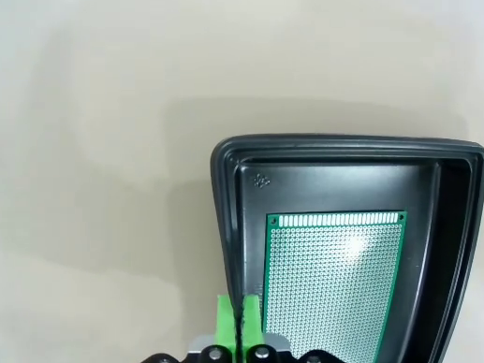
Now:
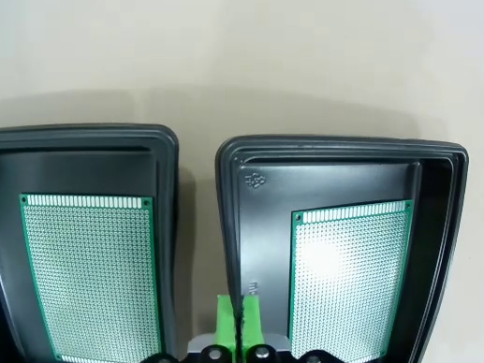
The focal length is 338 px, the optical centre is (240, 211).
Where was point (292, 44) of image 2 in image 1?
out of view
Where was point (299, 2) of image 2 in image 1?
out of view
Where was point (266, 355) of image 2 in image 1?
on the gripper
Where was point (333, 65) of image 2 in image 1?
out of view
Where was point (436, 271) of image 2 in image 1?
moved
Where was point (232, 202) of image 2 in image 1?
moved
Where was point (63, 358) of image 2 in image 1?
out of view
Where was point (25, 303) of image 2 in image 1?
out of view
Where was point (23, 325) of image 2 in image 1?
out of view
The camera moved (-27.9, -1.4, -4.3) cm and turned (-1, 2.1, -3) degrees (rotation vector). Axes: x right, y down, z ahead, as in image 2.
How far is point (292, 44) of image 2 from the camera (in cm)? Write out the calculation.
Same point in image 1: out of view, so can't triangulate
Estimated depth ≈ 15.8 cm
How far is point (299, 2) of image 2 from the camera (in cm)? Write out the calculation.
Same point in image 1: out of view, so can't triangulate
Estimated depth ≈ 15.1 cm
